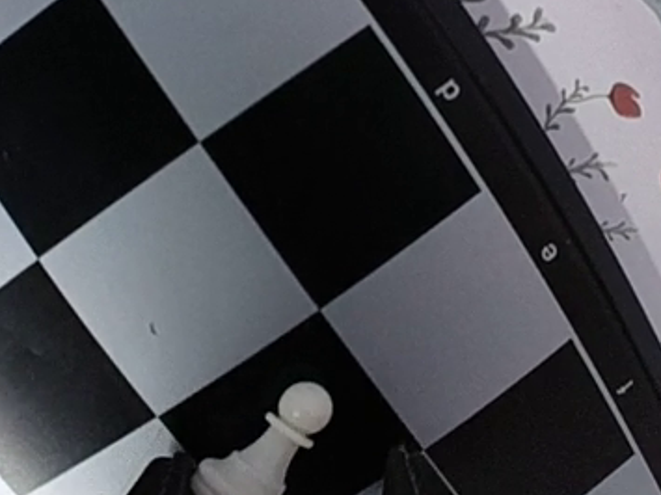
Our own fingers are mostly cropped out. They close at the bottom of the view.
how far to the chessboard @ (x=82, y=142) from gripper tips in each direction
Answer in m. left by 0.031m, up by 0.049m, forward by 0.024m
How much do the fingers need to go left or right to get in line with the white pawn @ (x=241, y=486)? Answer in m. left by 0.007m
